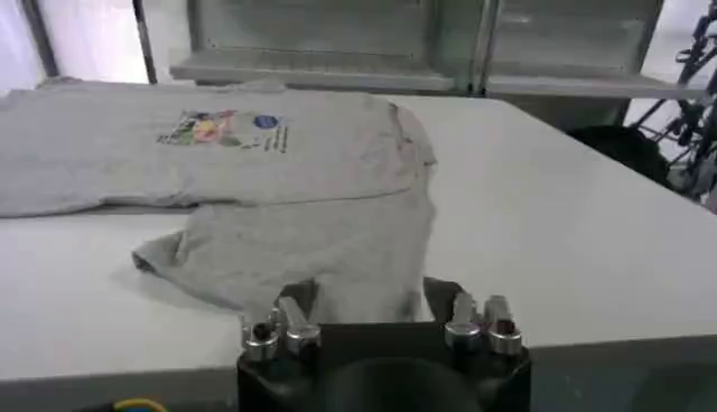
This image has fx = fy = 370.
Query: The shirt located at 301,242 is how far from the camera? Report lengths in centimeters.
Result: Somewhere near 27.3 cm.
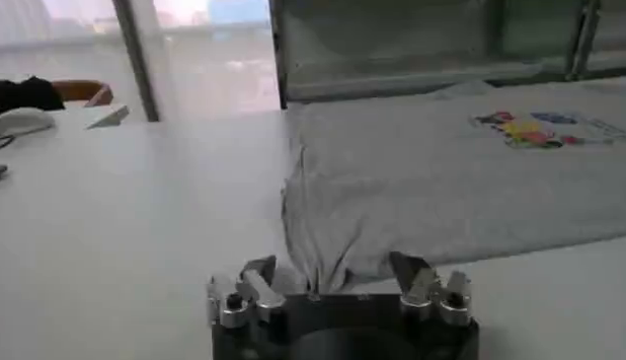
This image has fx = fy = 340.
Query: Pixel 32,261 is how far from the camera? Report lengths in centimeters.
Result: Somewhere near 25.3 cm.
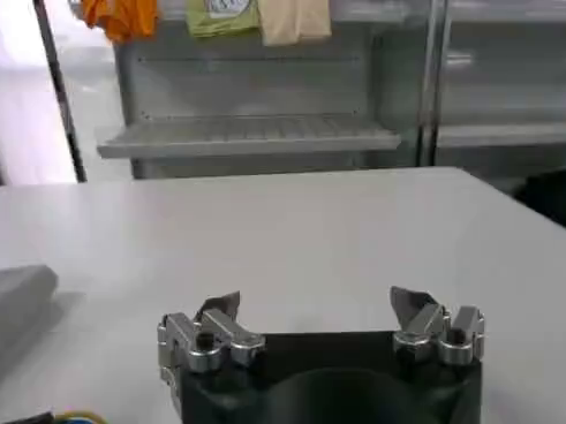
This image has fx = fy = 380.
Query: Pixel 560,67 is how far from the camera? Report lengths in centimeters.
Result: Somewhere near 146.4 cm.
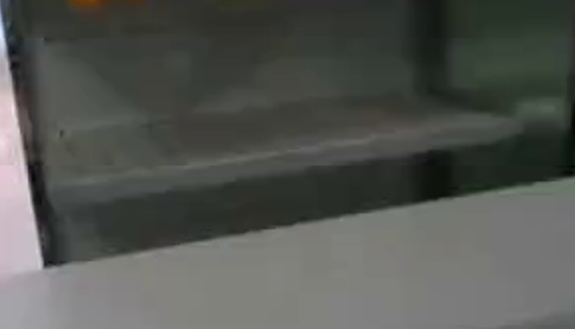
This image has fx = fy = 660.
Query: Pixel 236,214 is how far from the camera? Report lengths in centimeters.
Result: Somewhere near 155.7 cm.
